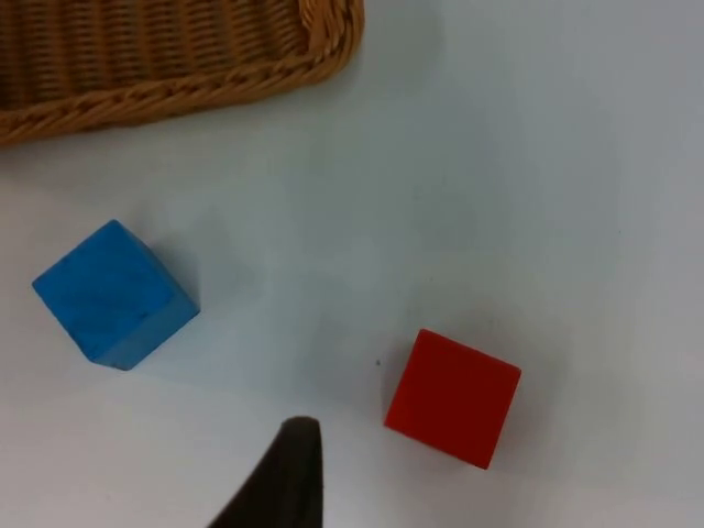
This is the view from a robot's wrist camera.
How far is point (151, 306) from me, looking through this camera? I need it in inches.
12.2 in.
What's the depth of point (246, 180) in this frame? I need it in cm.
37.6 cm.
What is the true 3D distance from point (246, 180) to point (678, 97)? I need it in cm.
24.4 cm.
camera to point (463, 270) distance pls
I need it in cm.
35.9 cm.
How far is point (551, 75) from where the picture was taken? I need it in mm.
382 mm.
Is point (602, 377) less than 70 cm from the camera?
Yes.
